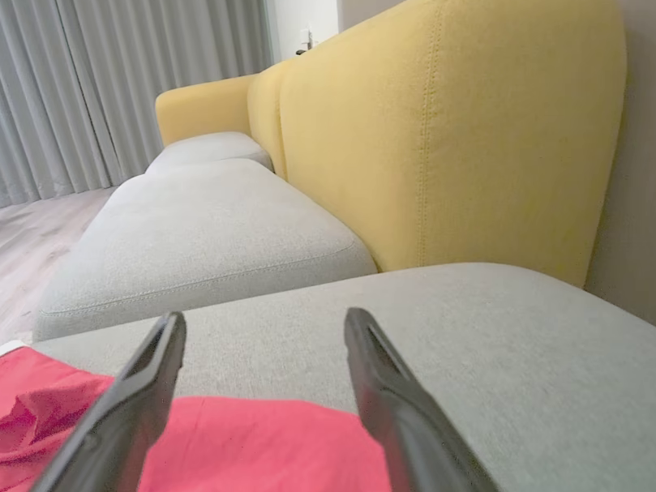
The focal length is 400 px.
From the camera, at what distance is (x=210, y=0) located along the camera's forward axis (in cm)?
312.8

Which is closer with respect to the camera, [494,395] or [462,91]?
[494,395]

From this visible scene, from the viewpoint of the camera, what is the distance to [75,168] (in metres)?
3.188

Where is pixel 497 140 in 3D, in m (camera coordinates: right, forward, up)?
(0.210, 0.561, 0.131)

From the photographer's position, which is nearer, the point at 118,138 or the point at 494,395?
the point at 494,395

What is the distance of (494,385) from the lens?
0.283 m

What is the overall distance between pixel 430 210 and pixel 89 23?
345.9cm

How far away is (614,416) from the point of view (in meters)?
0.258

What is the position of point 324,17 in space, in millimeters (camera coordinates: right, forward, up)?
(-22, 1838, 977)

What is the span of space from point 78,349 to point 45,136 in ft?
11.707

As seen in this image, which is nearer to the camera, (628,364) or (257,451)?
(257,451)

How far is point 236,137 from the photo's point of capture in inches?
87.99

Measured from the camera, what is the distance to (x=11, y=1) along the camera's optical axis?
8.988 feet

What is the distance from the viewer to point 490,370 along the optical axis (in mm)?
298

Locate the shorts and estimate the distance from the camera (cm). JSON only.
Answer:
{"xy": [243, 469], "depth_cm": 19.5}

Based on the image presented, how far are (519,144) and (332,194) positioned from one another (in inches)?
16.79

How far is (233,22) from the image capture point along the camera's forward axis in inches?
126.77

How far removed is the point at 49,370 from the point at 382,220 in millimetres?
517
